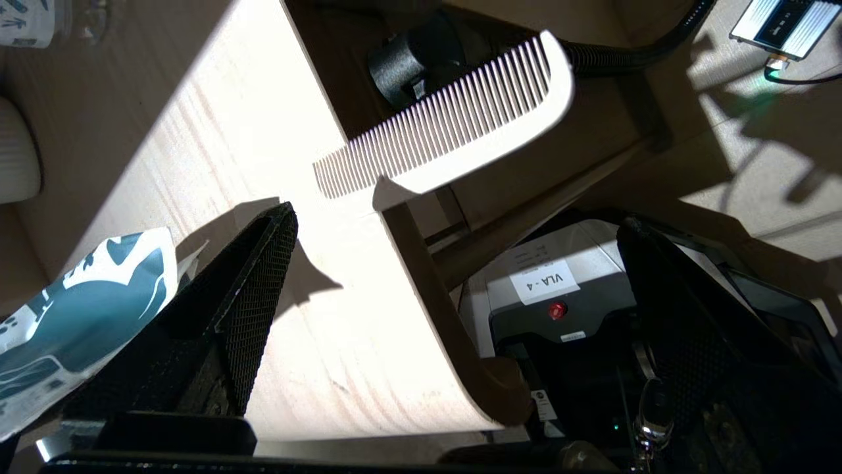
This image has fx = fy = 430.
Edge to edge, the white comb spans 3 centimetres.
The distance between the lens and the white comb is 13 centimetres.
